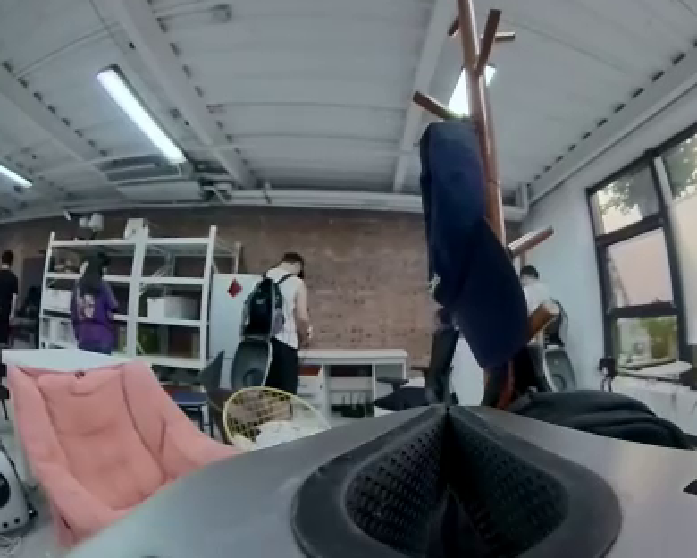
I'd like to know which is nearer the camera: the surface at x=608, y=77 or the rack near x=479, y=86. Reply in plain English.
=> The surface at x=608, y=77 and the rack near x=479, y=86 differ in depth, and the closer of them is the rack near x=479, y=86.
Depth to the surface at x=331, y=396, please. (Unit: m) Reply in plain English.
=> The depth of the surface at x=331, y=396 is 3.008m.
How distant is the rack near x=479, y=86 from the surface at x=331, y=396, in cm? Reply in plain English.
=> Taking depth into account, the surface at x=331, y=396 and the rack near x=479, y=86 are 316.5cm apart.
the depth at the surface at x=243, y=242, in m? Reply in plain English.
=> From where the picture was taken, the surface at x=243, y=242 is about 3.531m away.
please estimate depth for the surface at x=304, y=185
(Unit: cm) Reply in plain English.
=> Seen from the camera, the surface at x=304, y=185 lies at a depth of 364.7cm.
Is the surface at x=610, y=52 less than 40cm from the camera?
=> No
